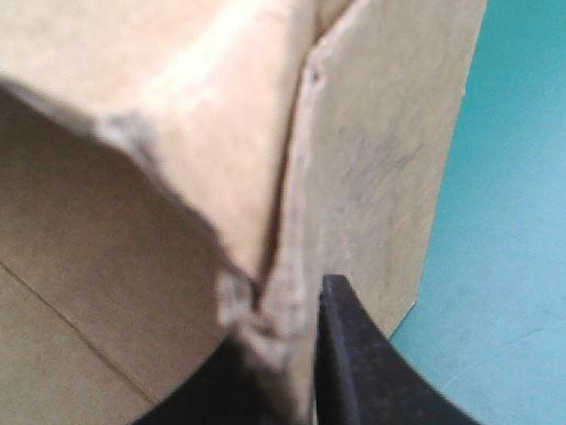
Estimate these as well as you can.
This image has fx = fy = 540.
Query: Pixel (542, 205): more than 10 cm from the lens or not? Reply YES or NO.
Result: YES
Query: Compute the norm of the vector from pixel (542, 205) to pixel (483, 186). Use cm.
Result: 2.8 cm
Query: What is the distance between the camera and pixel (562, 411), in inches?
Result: 8.6 in
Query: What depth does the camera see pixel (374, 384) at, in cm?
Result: 7.9 cm
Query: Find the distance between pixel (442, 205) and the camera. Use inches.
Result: 10.5 in
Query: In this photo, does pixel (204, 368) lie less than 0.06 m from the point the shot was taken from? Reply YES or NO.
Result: NO
